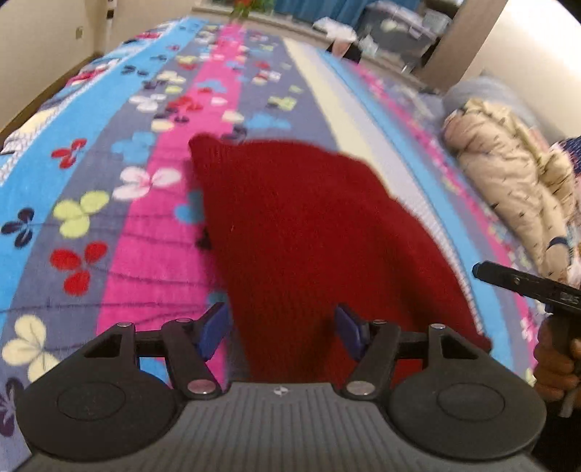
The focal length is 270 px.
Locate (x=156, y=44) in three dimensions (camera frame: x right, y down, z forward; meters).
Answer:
(-0.391, -0.615, 0.600)

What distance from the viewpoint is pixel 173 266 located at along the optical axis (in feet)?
0.787

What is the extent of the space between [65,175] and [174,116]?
214mm

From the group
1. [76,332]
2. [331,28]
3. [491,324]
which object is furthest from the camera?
[331,28]

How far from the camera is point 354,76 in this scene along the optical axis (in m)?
1.083

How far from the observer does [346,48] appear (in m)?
1.609

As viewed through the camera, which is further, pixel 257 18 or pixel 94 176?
pixel 257 18

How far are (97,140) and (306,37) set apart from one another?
1.921 metres

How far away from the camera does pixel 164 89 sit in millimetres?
446

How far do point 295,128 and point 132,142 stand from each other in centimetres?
30.4

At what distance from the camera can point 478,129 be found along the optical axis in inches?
28.24

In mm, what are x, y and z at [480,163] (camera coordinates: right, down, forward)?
(706, -284, 744)

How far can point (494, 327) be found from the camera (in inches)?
14.07

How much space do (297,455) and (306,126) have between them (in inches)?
21.88

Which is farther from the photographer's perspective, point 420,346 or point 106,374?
point 420,346

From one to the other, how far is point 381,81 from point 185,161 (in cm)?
144.4

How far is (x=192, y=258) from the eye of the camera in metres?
0.253

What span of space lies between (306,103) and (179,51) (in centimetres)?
42.6

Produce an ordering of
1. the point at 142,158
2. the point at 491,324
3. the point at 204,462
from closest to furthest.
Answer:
the point at 204,462 → the point at 142,158 → the point at 491,324

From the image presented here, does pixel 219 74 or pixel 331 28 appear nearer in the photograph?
pixel 219 74

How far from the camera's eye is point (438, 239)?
438 mm

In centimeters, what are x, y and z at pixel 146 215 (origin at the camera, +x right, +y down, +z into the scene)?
(-14.5, -2.9, 26.1)

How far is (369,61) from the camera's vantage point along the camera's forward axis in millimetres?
1718
